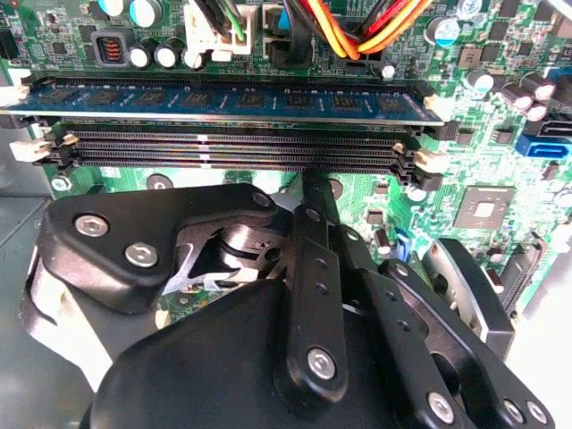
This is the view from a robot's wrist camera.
1. Estimate how far from the lens the spot at pixel (249, 84) is. I need it in cm. Answer in a sentence.
The camera is 13 cm from the spot at pixel (249, 84).
2. Which would the camera see as farther away: the spot at pixel (460, 334) or the spot at pixel (84, 292)? Answer in a sentence.
That's the spot at pixel (460, 334).
3. How far back from the spot at pixel (298, 232) is the spot at pixel (118, 144) along the optical axis? I need it in cm. Tell me briefly.
Estimated 4 cm.
4. Tell me how far into the scene the spot at pixel (164, 112) sits, measured from the camera. I need it in cm. Tell me briefly.
Around 11 cm.
